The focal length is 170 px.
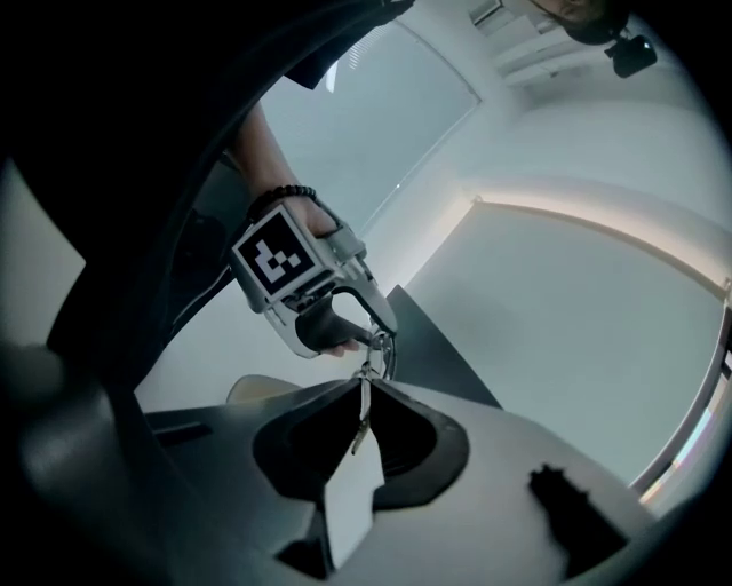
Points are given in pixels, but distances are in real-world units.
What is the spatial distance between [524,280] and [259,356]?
2.672ft

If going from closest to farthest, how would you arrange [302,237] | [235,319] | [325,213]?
[302,237] → [325,213] → [235,319]

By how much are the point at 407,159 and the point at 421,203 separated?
24.8cm

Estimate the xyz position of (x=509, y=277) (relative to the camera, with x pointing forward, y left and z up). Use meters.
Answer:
(0.533, -0.524, 0.052)

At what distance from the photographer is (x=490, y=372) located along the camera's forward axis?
1.432 ft

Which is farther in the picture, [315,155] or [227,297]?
[315,155]

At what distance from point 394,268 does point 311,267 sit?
0.925 meters

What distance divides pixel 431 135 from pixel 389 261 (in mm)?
769

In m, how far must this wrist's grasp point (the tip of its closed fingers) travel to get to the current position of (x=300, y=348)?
0.060

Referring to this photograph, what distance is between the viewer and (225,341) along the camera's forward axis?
286 millimetres

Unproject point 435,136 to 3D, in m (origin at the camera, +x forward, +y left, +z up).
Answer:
(0.728, -0.372, 0.860)

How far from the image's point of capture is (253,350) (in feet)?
1.050

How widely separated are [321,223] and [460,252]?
2.743ft

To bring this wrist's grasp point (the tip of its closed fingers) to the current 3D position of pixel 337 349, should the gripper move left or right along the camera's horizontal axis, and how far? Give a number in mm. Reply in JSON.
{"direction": "left", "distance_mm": 25}

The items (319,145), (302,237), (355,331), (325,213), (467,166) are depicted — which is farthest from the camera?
(467,166)

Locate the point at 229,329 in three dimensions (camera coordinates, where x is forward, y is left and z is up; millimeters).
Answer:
(313, 304, -82)

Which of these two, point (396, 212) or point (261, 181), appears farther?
point (396, 212)

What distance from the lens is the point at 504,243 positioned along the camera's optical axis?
609mm

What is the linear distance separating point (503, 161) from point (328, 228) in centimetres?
112.0

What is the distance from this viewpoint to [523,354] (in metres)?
0.386

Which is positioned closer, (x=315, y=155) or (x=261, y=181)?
(x=261, y=181)

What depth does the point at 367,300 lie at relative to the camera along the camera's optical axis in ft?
0.594

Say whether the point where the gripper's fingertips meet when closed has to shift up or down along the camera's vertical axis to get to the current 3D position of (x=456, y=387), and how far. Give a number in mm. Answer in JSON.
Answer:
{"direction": "down", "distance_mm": 176}

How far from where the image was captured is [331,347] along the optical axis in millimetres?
165

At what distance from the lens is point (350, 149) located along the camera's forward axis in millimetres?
720

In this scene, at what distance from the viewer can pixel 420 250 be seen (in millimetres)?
982

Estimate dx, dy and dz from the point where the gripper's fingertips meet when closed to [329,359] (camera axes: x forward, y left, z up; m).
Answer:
(0.360, 0.102, -0.142)
